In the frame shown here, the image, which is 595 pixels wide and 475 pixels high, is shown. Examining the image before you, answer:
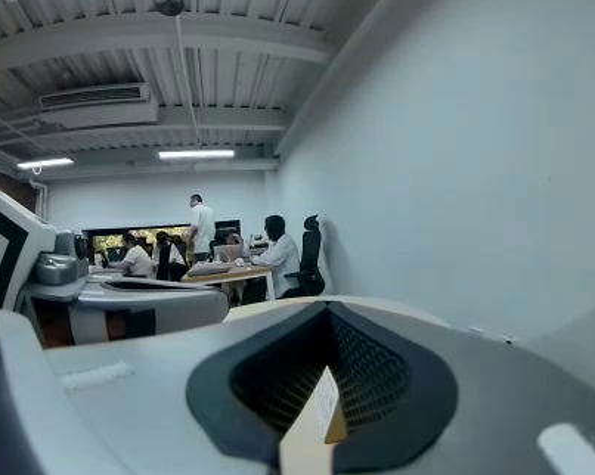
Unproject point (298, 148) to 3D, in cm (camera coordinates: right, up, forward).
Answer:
(-0.2, 127.4, 302.7)

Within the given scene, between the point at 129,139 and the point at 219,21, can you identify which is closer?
the point at 219,21

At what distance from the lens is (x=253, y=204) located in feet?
15.26

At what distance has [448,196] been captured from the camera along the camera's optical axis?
1.02m

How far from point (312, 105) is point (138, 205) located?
381.0cm

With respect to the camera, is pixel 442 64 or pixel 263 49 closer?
pixel 442 64

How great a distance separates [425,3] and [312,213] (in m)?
2.46

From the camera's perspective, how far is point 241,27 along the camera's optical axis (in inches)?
54.11

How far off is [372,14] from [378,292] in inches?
87.41

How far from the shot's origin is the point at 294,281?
7.545 ft

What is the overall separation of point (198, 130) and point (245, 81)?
1060mm

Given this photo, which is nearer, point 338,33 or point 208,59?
point 338,33

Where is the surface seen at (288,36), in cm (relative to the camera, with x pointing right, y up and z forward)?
(-14.6, 176.4, 149.5)

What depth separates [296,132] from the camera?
303.3 centimetres

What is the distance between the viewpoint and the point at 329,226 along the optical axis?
2457 mm

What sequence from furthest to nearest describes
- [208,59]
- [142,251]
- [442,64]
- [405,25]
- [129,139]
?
[129,139]
[142,251]
[208,59]
[405,25]
[442,64]

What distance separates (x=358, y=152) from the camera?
1.72m

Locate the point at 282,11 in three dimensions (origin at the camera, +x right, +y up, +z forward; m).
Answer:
(-0.211, 1.912, 1.326)

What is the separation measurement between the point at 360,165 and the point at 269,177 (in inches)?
122.52

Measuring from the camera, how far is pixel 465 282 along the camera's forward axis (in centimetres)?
100.7

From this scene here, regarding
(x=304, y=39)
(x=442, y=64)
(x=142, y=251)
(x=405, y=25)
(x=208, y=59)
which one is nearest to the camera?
(x=442, y=64)

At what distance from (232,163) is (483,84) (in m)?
4.11

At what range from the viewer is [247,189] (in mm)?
4590
